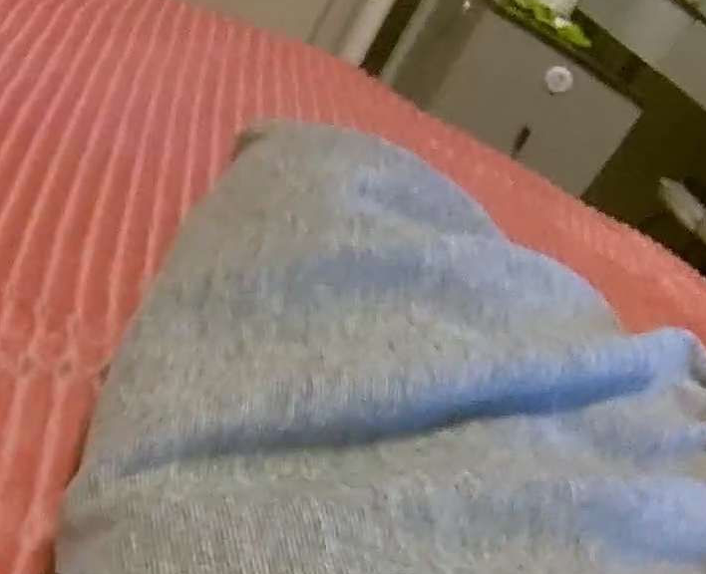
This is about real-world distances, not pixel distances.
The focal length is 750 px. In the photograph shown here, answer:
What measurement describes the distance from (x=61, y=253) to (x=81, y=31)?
9.98 inches

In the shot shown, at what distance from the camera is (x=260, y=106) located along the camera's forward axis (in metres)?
0.510

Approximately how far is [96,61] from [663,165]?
174.6 cm

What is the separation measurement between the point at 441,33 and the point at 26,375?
168.4 cm

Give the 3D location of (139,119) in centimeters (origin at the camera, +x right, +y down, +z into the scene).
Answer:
(-12.4, -10.4, 42.3)

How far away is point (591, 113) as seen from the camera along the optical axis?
1.720 meters

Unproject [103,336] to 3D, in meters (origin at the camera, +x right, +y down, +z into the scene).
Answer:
(-0.100, 0.019, 0.285)

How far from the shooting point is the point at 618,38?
1.720 m

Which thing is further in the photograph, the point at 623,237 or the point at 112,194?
the point at 623,237

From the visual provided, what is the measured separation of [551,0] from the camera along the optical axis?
6.045 ft

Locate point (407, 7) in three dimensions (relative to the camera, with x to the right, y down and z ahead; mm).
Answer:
(157, -716, 1794)

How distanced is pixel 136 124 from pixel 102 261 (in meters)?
0.135

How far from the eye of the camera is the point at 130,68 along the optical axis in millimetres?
470

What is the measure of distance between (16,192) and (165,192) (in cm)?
8.1

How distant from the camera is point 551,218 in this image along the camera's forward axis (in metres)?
0.621

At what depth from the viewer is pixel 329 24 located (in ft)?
6.600

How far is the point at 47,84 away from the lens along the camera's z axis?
0.410m

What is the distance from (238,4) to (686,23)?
119.1 centimetres

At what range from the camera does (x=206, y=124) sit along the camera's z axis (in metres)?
0.455
